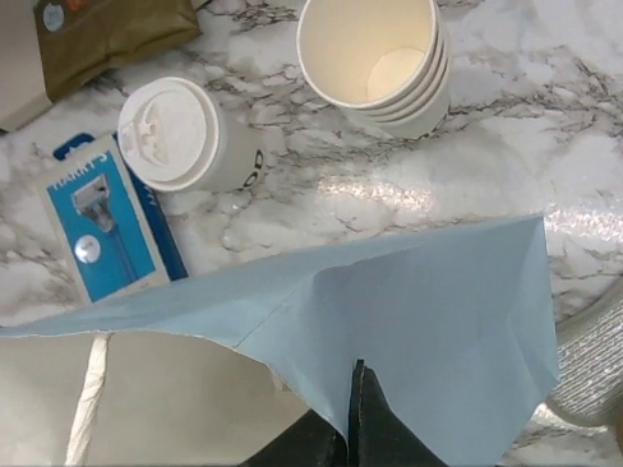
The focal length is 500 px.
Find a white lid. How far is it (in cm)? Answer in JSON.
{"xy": [166, 124], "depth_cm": 39.0}
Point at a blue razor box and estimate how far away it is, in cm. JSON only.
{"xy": [107, 217], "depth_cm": 51.4}
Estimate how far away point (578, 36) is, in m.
0.416
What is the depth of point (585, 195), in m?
0.425
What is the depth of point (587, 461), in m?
0.442
